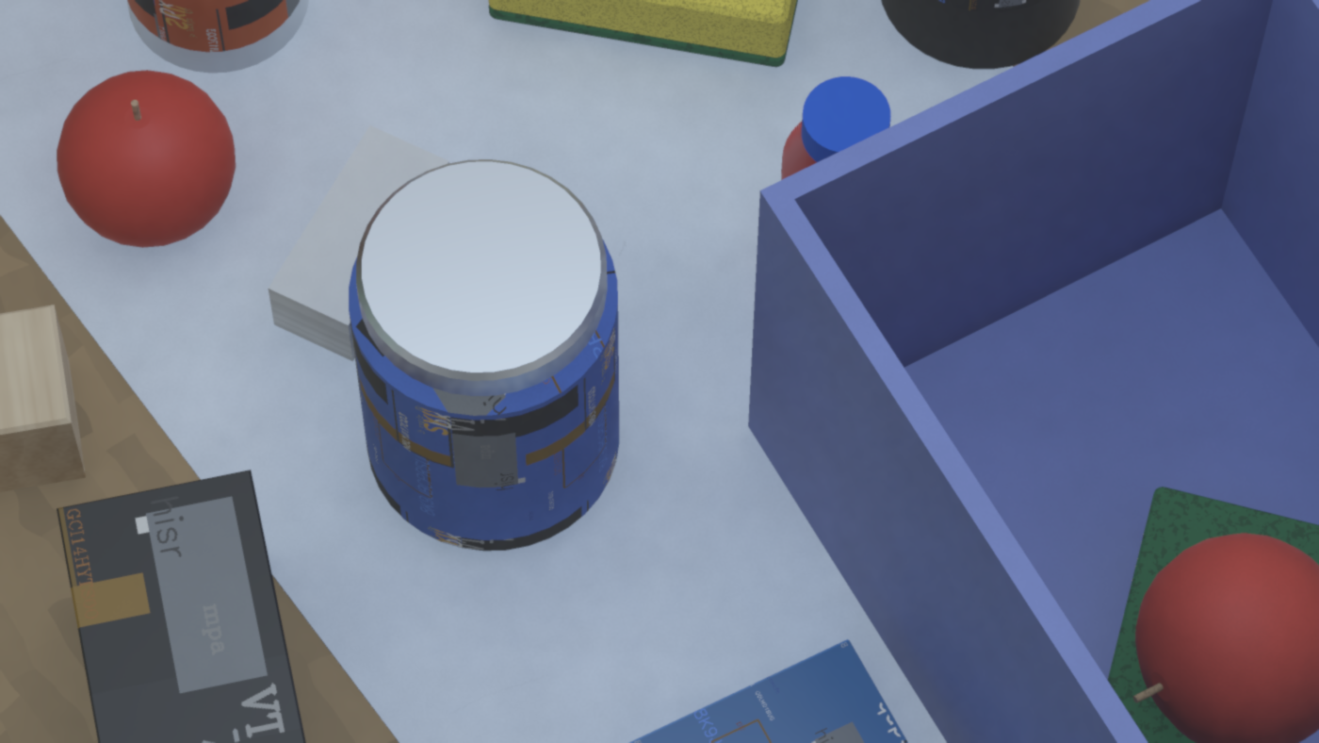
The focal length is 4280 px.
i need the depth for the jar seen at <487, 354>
Approximately 137 cm.
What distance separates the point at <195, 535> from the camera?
Approximately 141 cm.
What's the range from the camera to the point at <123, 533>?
Approximately 141 cm.
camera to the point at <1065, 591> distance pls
Approximately 148 cm.
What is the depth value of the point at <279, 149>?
Approximately 156 cm.
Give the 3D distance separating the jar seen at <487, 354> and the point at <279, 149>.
Approximately 22 cm.
